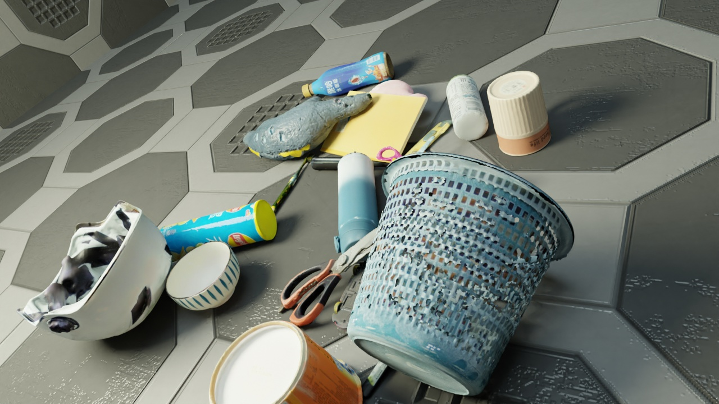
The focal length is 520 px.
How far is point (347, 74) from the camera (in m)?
1.167
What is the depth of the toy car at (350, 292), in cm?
69.9
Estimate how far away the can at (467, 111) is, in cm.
92.6
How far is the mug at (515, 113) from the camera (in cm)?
81.6
